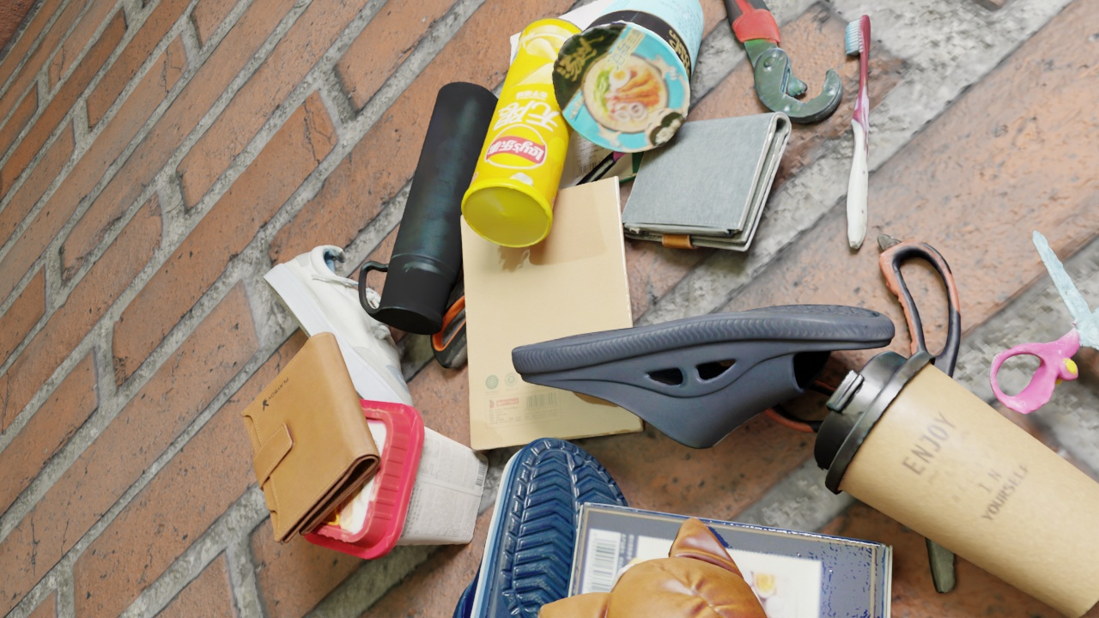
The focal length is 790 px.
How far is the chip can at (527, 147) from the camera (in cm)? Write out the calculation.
Opposite edges: (568, 21), (494, 243)
Actual span across the view: about 19.7 cm
Apparent span = sqrt((568 - 494)^2 + (243 - 21)^2) = 234 px
Depth = focal length * actual span / apparent span = 790 * 19.7 / 234 = 66.5 cm
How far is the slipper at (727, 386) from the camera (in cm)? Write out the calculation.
Opposite edges: (524, 381), (894, 323)
Actual span across the view: about 24.7 cm
Apparent span = sqrt((894 - 524)^2 + (381 - 323)^2) = 375 px
Depth = focal length * actual span / apparent span = 790 * 24.7 / 375 = 52.0 cm
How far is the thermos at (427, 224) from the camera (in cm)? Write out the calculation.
Opposite edges: (477, 85), (390, 326)
Actual span across the view: about 24.2 cm
Apparent span = sqrt((477 - 390)^2 + (326 - 85)^2) = 256 px
Depth = focal length * actual span / apparent span = 790 * 24.2 / 256 = 74.7 cm
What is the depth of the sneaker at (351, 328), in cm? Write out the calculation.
Opposite edges: (316, 246), (409, 405)
Actual span across the view: about 18.0 cm
Apparent span = sqrt((409 - 316)^2 + (405 - 246)^2) = 184 px
Depth = focal length * actual span / apparent span = 790 * 18.0 / 184 = 77.3 cm
